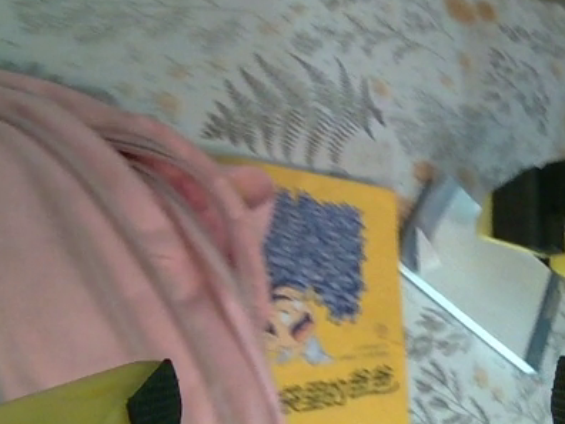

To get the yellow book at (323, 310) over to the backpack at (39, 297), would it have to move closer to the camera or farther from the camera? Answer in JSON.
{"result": "closer"}
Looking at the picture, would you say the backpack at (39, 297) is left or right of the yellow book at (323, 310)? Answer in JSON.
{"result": "left"}
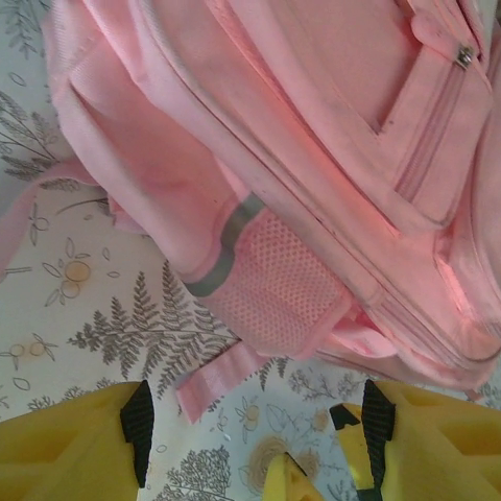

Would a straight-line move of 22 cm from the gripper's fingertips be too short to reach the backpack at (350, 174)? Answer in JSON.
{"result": false}
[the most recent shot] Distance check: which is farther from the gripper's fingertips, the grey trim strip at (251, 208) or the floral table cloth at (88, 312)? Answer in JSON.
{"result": "floral table cloth"}
